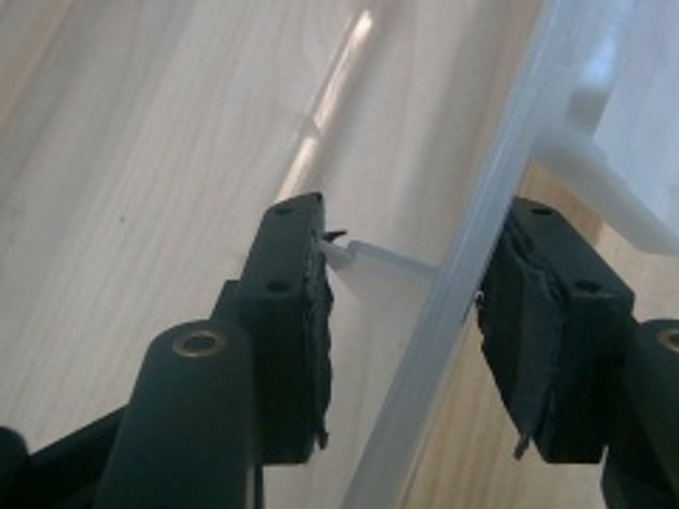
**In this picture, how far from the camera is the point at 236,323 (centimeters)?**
8.2

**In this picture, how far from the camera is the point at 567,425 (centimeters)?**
8.3

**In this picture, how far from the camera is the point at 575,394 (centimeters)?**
8.1

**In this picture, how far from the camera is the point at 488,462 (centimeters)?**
15.7

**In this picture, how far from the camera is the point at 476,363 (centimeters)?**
16.4

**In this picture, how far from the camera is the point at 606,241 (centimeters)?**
16.6

